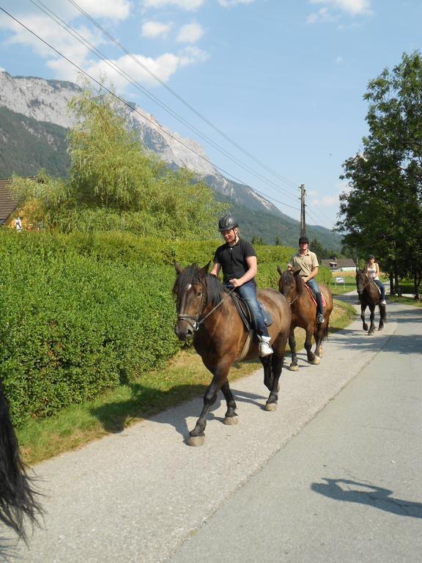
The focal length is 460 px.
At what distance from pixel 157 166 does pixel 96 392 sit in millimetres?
20357

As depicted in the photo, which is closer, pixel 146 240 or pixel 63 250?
pixel 63 250

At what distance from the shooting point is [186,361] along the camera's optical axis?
9711 millimetres

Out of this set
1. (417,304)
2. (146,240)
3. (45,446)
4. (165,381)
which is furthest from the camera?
(417,304)

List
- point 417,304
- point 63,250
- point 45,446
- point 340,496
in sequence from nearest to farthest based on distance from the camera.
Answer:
point 340,496
point 45,446
point 63,250
point 417,304

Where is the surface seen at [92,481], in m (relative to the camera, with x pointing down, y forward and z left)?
(1.85, 4.24, 1.10)

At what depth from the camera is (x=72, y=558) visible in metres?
3.04

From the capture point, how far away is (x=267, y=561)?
9.85 ft

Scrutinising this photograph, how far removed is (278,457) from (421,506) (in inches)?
59.7

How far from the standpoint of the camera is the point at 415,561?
2982mm

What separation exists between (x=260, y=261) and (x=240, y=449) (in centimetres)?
1554

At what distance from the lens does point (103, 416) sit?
231 inches

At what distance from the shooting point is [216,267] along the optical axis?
6.62 metres

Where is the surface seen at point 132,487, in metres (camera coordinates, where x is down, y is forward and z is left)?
(1.86, 4.13, 0.71)

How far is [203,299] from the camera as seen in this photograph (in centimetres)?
553

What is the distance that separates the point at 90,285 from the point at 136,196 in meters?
14.9

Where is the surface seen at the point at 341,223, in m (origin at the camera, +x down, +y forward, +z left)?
(-6.34, 50.25, -14.33)

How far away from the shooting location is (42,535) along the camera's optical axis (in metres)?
3.31

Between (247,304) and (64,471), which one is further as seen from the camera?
(247,304)

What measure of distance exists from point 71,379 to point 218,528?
3.18m

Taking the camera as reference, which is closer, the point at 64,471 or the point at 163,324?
the point at 64,471

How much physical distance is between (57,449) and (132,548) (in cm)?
208

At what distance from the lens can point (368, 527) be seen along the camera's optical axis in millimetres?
3420
